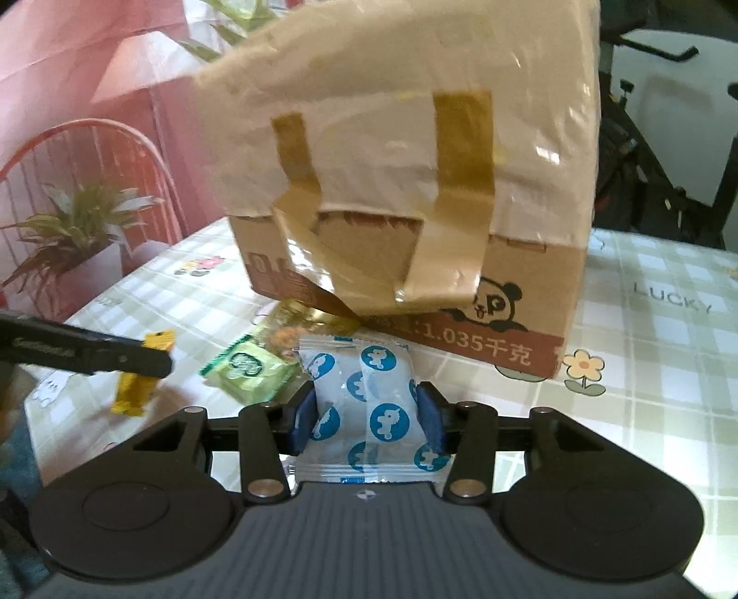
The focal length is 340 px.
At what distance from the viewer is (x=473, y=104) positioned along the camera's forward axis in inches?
5.00

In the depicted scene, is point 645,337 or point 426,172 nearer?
point 426,172

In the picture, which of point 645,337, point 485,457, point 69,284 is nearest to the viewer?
point 485,457

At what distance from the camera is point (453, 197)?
159 mm

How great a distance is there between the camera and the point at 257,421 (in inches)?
3.36

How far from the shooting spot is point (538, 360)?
0.184m

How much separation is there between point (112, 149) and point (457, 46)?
59.8 centimetres

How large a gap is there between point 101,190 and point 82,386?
1.238 ft

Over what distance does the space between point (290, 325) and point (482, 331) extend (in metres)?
0.148

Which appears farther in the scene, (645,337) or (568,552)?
(645,337)

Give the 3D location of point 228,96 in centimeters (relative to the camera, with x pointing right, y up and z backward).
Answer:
(-9.9, 15.1, -20.2)

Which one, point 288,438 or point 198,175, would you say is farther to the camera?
point 198,175

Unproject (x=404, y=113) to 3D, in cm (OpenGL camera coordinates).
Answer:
(1.8, 9.2, -14.7)

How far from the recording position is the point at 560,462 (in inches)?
2.28

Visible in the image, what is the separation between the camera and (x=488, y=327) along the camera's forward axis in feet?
0.635

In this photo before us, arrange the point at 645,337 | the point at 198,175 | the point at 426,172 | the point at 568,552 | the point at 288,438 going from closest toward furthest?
the point at 568,552 → the point at 288,438 → the point at 426,172 → the point at 645,337 → the point at 198,175

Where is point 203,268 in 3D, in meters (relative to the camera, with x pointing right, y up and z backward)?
(-0.219, 0.048, -0.426)

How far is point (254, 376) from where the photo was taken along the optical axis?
213mm

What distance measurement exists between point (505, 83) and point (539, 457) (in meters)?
0.137

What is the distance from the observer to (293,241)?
0.167 metres

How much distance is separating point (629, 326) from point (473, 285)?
178 mm

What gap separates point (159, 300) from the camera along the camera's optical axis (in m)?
0.376

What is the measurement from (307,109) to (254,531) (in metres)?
0.199
